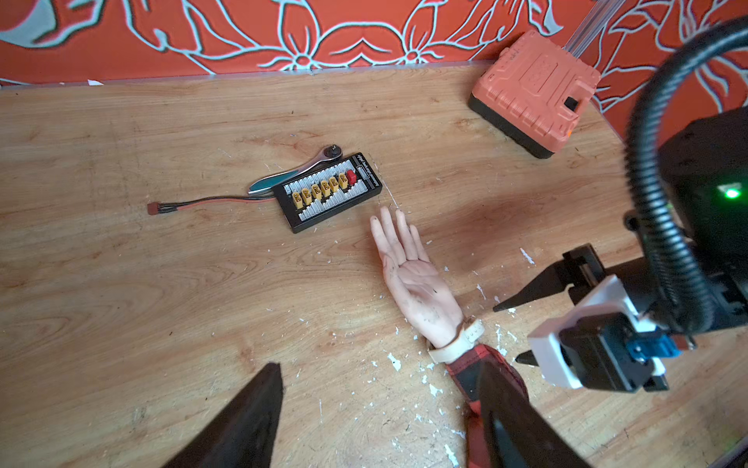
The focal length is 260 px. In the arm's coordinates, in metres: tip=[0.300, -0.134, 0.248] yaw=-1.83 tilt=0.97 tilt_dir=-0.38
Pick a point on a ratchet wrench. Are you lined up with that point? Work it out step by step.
Ratchet wrench: pixel (316, 162)
Going straight down, the gripper lands at: (343, 375)
Gap right in the picture ≈ -0.059 m
Gap up in the picture ≈ 0.276 m
Picture right, in the arm's axes = (cos(yaw), sin(yaw)) = (cos(-1.83), sin(-1.83)) = (-0.256, -0.967)
Picture up, in the arm's axes = (-sin(yaw), cos(yaw)) = (0.967, -0.256)
Move = gap right * picture right + gap up * picture up = -0.059 * (-0.256, -0.967) + 0.276 * (0.967, -0.256) = (0.282, -0.014) m
Goal = tip + move = (0.300, -0.134) + (0.282, -0.014) = (0.582, -0.148) m
Length of the move = sqrt(0.282^2 + (-0.014)^2) = 0.282 m
Lined up (within 0.02 m)? 0.282 >= 0.02, so no
